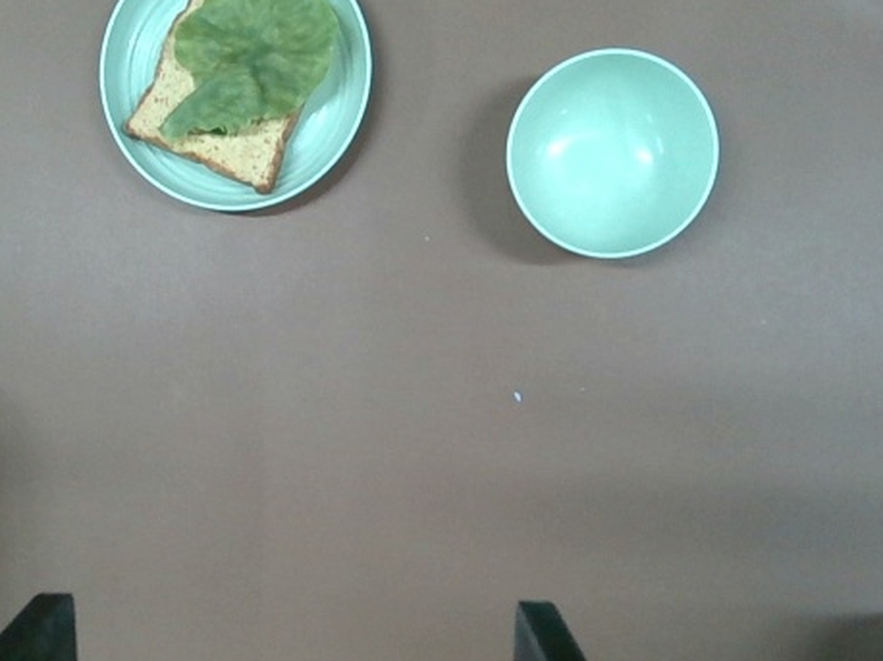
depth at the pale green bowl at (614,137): 524 millimeters
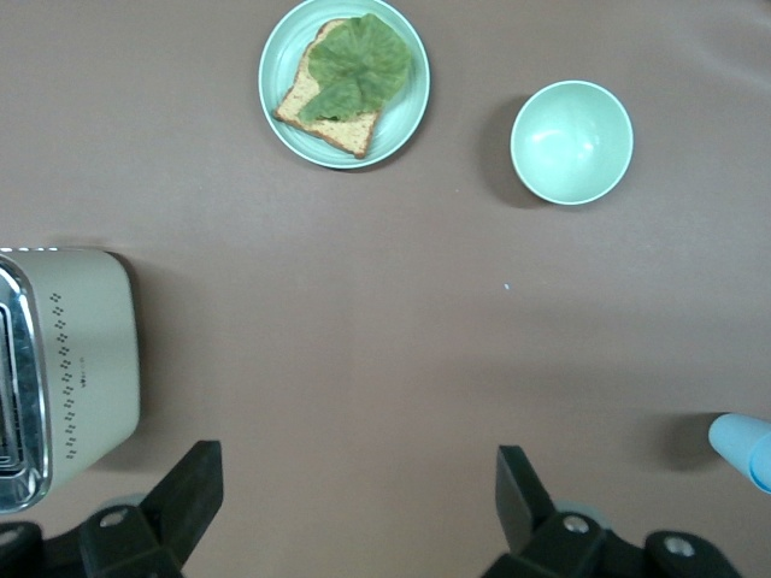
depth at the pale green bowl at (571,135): 554 millimeters
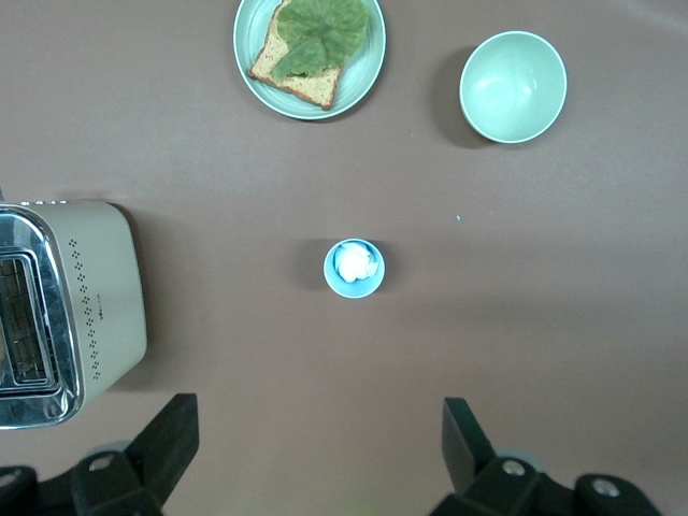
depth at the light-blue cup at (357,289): 576 millimeters
